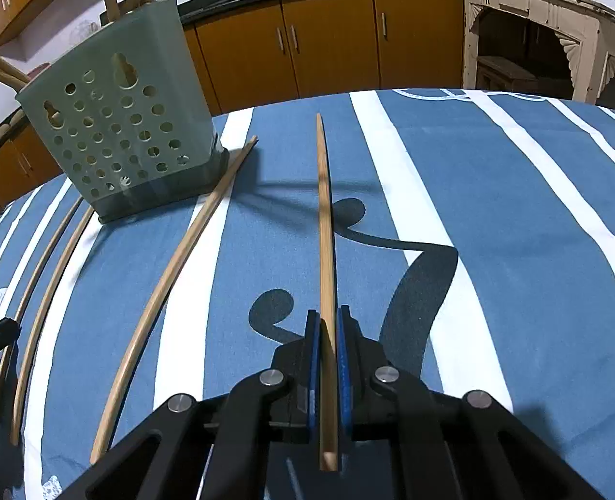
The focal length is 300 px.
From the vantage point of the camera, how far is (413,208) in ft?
0.56

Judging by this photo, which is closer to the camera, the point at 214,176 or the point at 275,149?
the point at 214,176

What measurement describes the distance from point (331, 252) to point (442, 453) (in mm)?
118

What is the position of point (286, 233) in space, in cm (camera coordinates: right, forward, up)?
(-1.2, 17.4, 1.0)

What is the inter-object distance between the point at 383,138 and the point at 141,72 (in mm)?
185

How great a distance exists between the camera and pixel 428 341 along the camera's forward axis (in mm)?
118

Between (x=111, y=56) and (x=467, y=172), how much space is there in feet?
0.81

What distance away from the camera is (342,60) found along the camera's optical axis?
111.5 centimetres

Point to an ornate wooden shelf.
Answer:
[546, 37]

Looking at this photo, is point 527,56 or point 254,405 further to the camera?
point 527,56

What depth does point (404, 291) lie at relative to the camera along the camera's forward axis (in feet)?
0.45

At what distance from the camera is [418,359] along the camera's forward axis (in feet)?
0.37

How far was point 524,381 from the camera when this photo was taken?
0.308 ft

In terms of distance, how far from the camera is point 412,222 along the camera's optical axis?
0.534ft

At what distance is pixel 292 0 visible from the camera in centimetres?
89.0

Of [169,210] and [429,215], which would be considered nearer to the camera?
[429,215]

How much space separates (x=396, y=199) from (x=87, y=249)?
249 millimetres

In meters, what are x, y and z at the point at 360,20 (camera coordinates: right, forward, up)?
(0.203, 0.960, 0.958)

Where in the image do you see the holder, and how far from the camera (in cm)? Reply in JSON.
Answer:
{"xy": [122, 133], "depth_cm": 16.5}
